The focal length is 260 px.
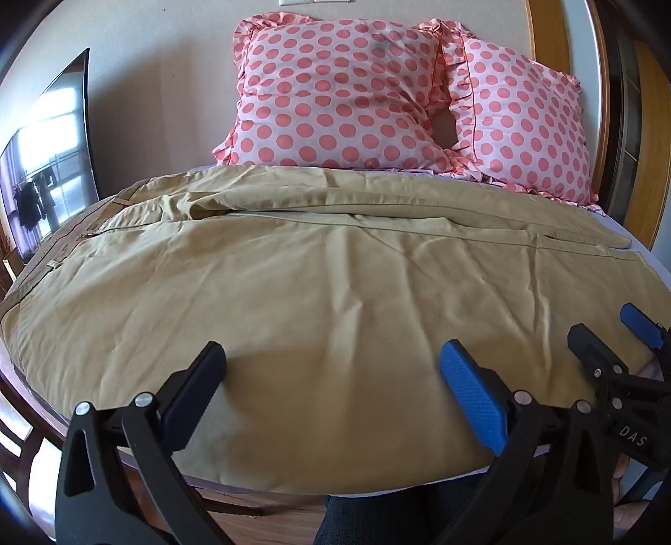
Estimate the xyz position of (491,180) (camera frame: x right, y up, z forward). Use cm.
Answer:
(30.2, 18.0, 40.6)

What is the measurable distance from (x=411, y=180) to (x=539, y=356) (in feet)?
0.775

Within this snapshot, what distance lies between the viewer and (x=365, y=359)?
11.2 cm

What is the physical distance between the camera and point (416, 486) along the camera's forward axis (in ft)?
0.208

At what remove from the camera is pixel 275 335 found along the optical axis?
0.124 metres

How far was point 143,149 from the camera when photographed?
54.6 cm

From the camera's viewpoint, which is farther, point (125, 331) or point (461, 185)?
point (461, 185)

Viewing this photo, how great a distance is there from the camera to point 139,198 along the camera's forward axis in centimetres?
31.3

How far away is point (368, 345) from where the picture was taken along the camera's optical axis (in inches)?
4.69

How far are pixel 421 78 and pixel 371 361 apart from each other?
0.552m

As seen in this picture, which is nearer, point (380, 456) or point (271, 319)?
point (380, 456)

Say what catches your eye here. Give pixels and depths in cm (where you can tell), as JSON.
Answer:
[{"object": "dark screen", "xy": [50, 155]}, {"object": "tan pants", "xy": [318, 268], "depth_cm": 17.1}]

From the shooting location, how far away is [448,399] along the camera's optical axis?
3.63 inches

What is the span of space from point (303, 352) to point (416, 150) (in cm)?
41.1

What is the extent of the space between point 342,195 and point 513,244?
171mm

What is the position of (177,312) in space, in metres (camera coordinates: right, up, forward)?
(-0.093, -0.023, 0.131)

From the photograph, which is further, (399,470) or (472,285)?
(472,285)

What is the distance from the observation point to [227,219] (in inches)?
8.52
